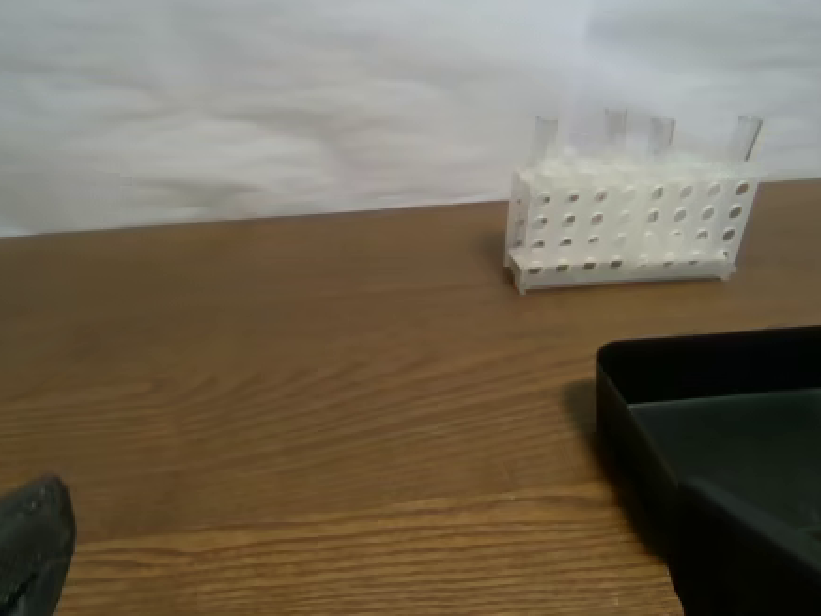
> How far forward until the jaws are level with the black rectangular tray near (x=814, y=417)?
approximately 22.7 centimeters
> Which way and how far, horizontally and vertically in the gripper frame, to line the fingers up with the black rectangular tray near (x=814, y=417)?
right 24.8 centimeters / down 14.9 centimeters
